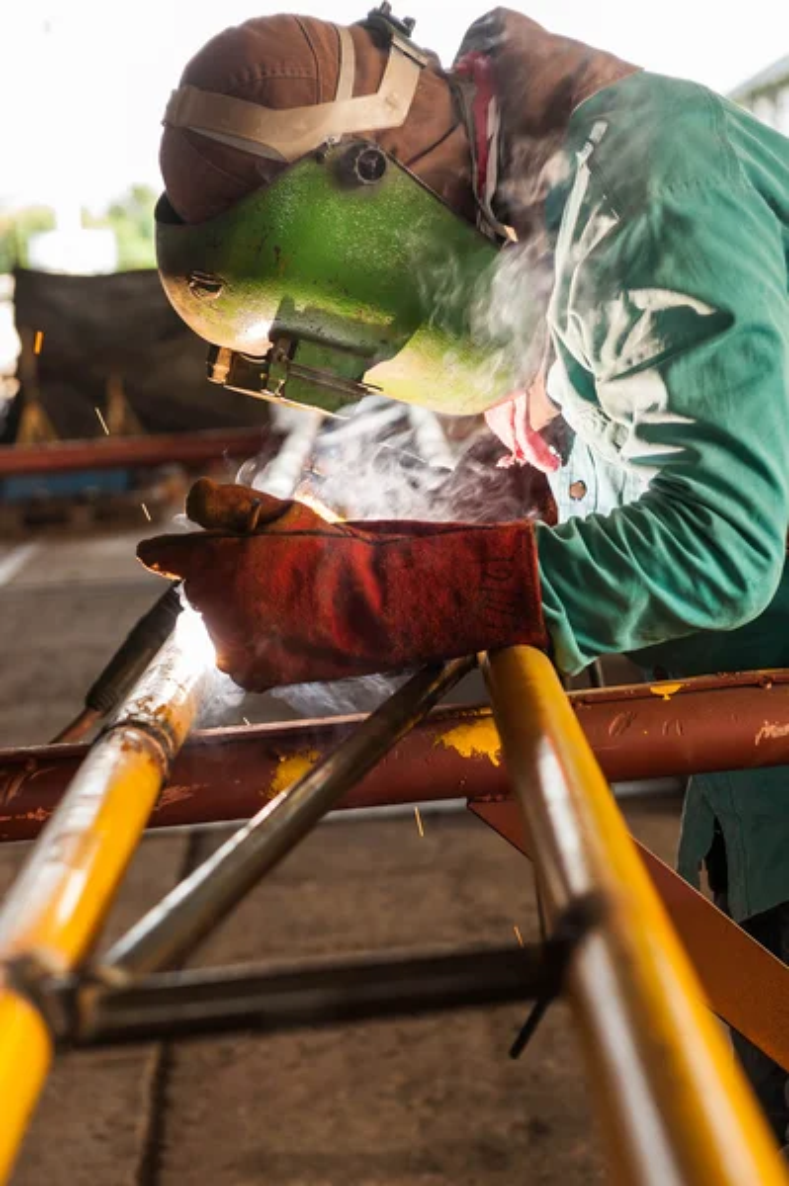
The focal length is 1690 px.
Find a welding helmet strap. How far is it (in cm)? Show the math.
Pixel: (303, 119)
Edges: (165, 123), (418, 84)
Apparent size = √((418 - 165)² + (123 - 84)²) = 256 px
Physical size ≈ 20.3 cm
Depth = focal length × physical size / apparent size = 1690 × 20.3 / 256 = 134.0 cm
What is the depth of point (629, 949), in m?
0.827
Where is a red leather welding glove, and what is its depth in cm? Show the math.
Pixel: (345, 586)
Edges: (143, 562), (538, 601)
Apparent size = √((538 - 143)² + (601 - 562)²) = 397 px
Physical size ≈ 26.8 cm
Depth = focal length × physical size / apparent size = 1690 × 26.8 / 397 = 114.1 cm
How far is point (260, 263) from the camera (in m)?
1.382
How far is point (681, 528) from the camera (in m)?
1.135
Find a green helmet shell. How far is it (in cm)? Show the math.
Pixel: (343, 289)
Edges: (157, 242), (513, 344)
Apparent size = √((513 - 157)² + (344 - 242)²) = 370 px
Physical size ≈ 30.7 cm
Depth = focal length × physical size / apparent size = 1690 × 30.7 / 370 = 140.2 cm
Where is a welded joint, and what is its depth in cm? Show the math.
Pixel: (145, 738)
Edges: (109, 724), (176, 752)
Apparent size = √((176 - 109)² + (752 - 724)²) = 73 px
Physical size ≈ 4.8 cm
Depth = focal length × physical size / apparent size = 1690 × 4.8 / 73 = 111.1 cm
